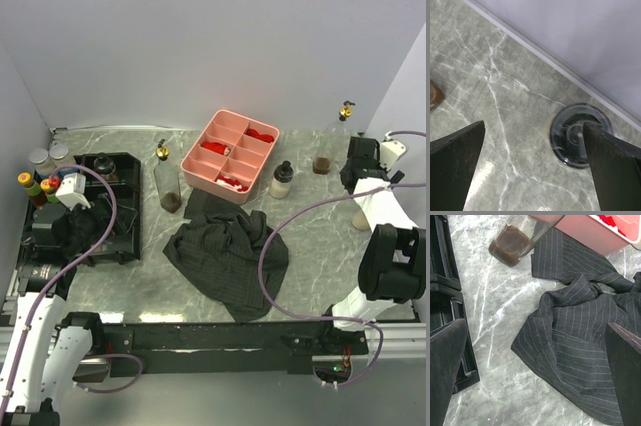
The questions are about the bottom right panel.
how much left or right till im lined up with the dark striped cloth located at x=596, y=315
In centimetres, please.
Right by 9cm.
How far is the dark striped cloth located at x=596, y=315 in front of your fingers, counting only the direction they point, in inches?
Around 6in.
